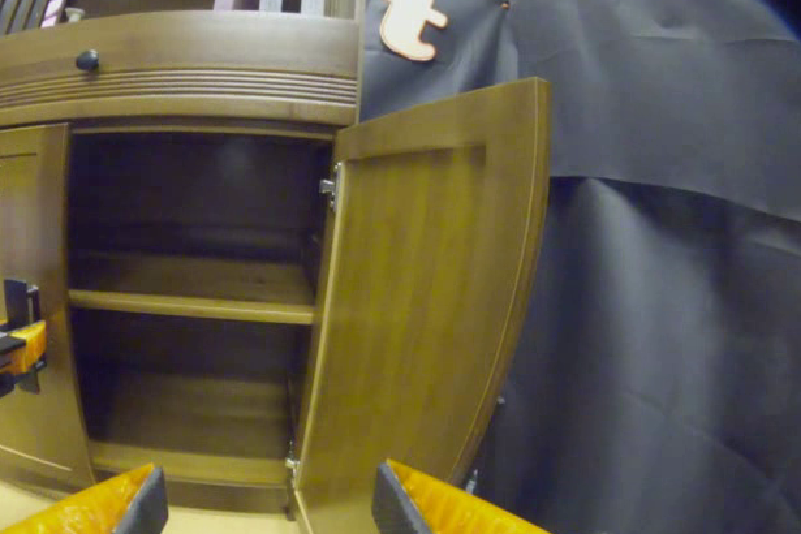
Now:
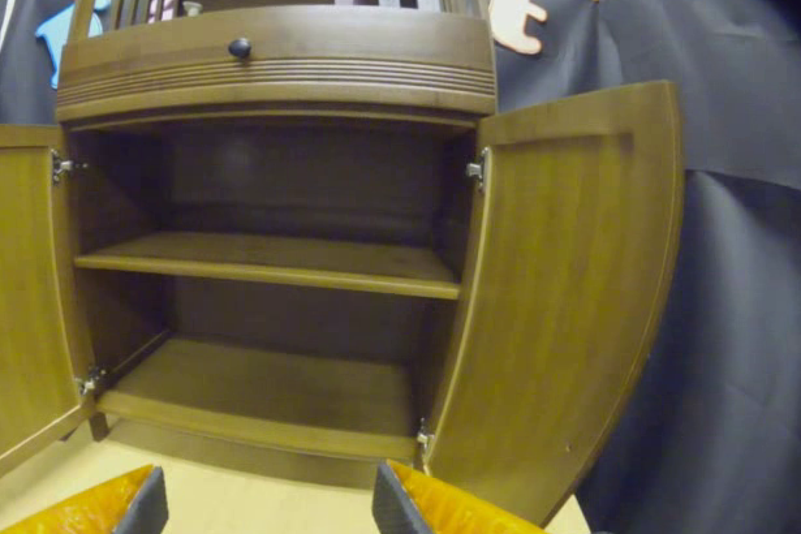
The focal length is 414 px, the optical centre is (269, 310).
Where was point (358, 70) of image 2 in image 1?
[209, 81]
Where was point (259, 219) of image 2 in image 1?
[122, 237]
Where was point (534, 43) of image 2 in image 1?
[428, 50]
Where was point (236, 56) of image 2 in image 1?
[84, 69]
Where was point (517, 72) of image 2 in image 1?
[403, 80]
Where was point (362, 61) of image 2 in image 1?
[215, 71]
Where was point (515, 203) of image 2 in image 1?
[364, 220]
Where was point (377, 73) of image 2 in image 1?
[229, 84]
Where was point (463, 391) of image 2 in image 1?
[324, 416]
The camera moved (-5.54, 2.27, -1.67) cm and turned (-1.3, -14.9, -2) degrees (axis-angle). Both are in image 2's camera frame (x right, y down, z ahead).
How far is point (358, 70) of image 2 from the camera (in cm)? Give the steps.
Match in image 1: (209, 81)
Lens distortion: too large to triangulate
Depth ≈ 37.7 cm
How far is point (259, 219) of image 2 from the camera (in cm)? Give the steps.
Match in image 1: (122, 237)
Lens distortion: too large to triangulate
Depth ≈ 79.9 cm
